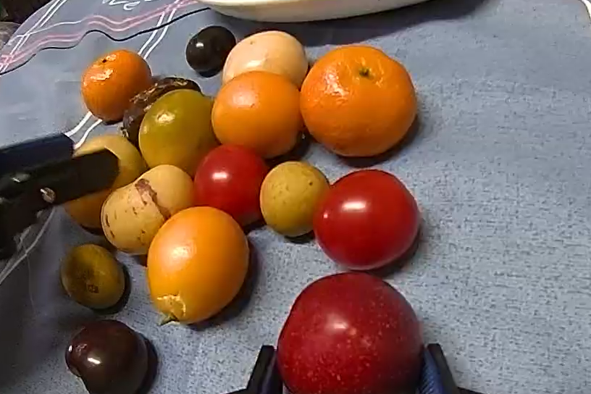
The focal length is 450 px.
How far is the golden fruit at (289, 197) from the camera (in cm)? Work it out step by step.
Physical size ~ 2.6 cm
Opposite edges: (276, 231), (304, 162)
Size in the image = sqrt((304 - 276)**2 + (231 - 162)**2) = 74 px
Depth = focal length * physical size / size in the image = 450 * 2.6 / 74 = 15.8 cm
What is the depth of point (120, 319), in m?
0.16
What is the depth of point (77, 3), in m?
0.44
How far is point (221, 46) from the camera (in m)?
0.24
